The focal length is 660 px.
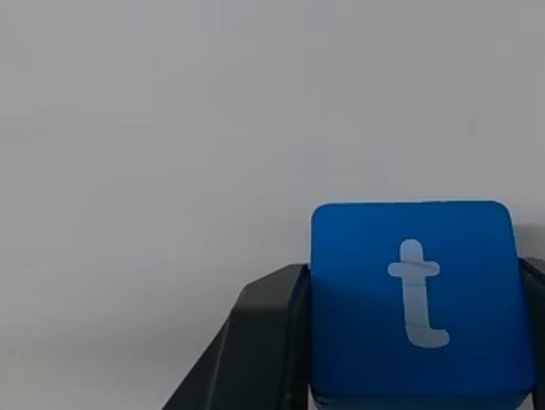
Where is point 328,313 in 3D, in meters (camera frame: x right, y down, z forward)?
(0.008, 0.015, 0.092)

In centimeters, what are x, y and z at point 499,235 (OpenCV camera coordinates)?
(3.4, 0.4, 9.5)

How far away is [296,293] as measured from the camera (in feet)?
0.282

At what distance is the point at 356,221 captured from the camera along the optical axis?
9.9 cm

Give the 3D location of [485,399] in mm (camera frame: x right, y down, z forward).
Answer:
(28, 26, 84)

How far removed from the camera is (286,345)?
0.071 meters

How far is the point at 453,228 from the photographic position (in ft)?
0.316

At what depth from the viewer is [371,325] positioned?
0.090 m

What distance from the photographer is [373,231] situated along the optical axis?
9.7cm

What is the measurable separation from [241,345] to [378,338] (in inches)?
0.99

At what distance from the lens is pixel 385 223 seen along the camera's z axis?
3.86 inches

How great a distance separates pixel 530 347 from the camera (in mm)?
86

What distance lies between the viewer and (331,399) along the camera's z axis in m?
0.087
